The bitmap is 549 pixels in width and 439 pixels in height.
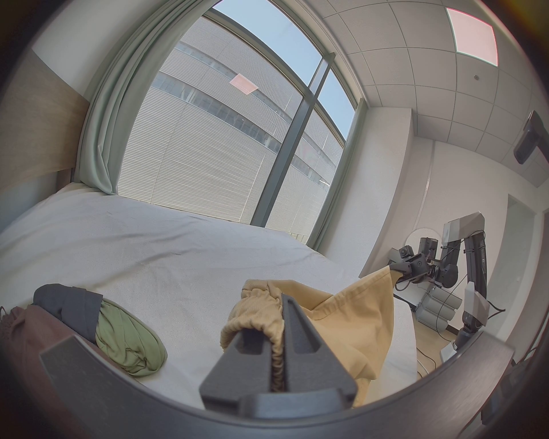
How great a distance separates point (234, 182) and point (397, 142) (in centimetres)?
226.5

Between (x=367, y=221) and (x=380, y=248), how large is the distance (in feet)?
2.398

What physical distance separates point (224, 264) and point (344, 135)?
99.16 inches

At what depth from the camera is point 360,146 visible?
1918mm

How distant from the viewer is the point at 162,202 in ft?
3.057

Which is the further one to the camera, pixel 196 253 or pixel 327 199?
pixel 327 199

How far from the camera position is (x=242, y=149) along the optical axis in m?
1.215

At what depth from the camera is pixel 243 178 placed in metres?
1.333

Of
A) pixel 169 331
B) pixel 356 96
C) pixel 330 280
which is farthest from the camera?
pixel 356 96

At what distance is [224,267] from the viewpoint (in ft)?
1.734

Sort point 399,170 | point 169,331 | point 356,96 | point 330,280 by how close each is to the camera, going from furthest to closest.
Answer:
1. point 356,96
2. point 399,170
3. point 330,280
4. point 169,331

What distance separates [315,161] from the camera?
1.794 m

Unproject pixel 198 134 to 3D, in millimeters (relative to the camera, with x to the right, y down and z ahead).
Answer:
(-564, -640, 933)

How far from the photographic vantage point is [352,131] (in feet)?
6.235

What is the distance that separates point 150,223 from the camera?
55.9cm

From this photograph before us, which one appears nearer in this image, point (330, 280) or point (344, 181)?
point (330, 280)

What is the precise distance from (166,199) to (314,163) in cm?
167.0

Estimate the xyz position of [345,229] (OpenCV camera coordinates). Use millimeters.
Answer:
(1021, 128, 1975)

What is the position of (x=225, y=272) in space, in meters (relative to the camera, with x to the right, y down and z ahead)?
(-0.175, 0.189, 0.504)

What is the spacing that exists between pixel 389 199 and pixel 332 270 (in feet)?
4.629

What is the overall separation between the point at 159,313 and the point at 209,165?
3.583 ft

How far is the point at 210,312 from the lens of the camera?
307mm

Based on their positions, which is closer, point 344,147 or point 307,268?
point 307,268
